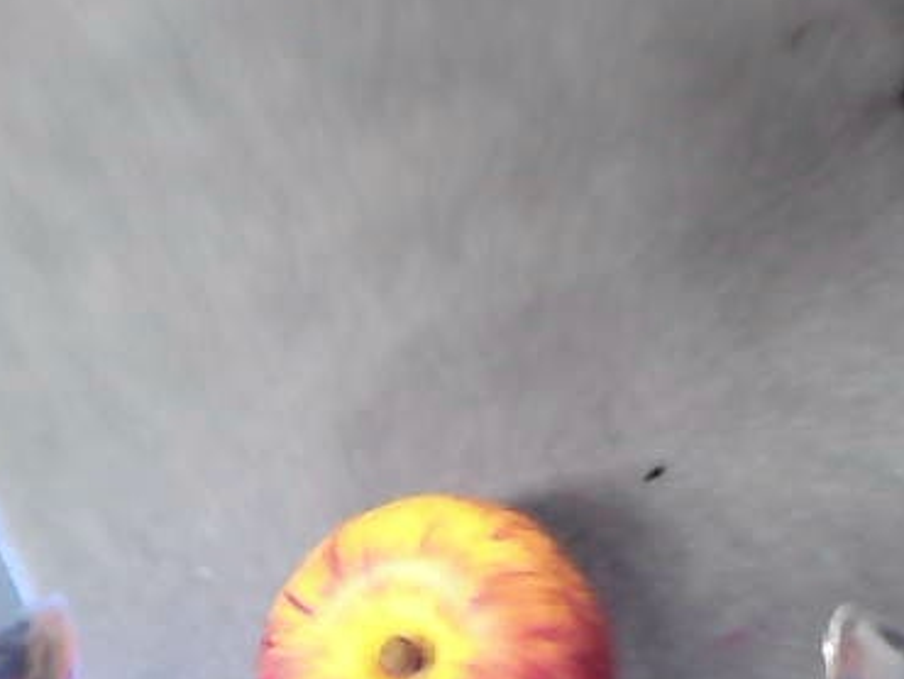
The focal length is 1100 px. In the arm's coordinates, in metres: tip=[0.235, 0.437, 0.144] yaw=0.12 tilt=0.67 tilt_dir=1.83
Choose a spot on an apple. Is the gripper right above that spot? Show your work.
Apple: at (436, 670)
Where the gripper would land: (494, 677)
Offset right in the picture ≈ -0.010 m
Offset up in the picture ≈ 0.001 m
Picture right, in the arm's axes = (cos(yaw), sin(yaw)) = (cos(0.12), sin(0.12)) = (0.993, 0.120)
Picture up, in the arm's axes = (-sin(yaw), cos(yaw)) = (-0.120, 0.993)
Move = offset right · picture right + offset up · picture up = -0.010 · (0.993, 0.120) + 0.001 · (-0.120, 0.993) = (-0.010, 0.000) m
Goal = tip + move = (0.235, 0.437) + (-0.010, 0.000) = (0.225, 0.437) m
Distance to move = √((-0.010)² + 0.000²) = 0.010 m
Lined up (within 0.02 m)? 0.010 < 0.02, so yes
